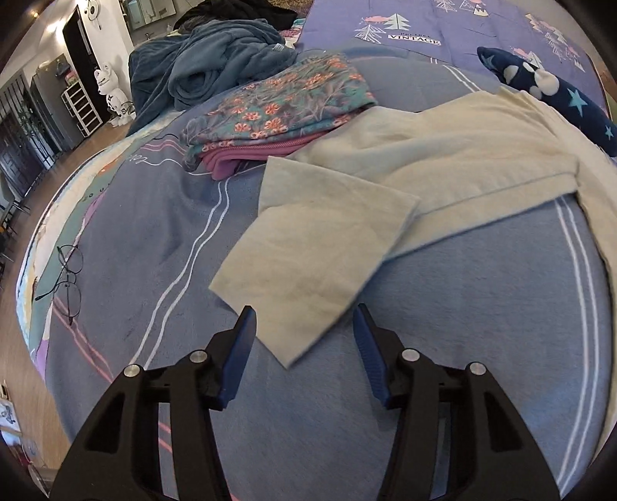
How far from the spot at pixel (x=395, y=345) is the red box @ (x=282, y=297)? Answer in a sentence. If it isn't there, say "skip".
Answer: skip
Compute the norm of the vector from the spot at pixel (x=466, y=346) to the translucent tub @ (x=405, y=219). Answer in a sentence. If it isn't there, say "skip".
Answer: skip
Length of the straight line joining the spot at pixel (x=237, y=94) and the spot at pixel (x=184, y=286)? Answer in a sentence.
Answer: The vector from the spot at pixel (x=237, y=94) to the spot at pixel (x=184, y=286) has a length of 31.6 cm.
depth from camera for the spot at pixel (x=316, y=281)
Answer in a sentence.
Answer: From the lens, the spot at pixel (x=316, y=281) is about 12.9 cm away.
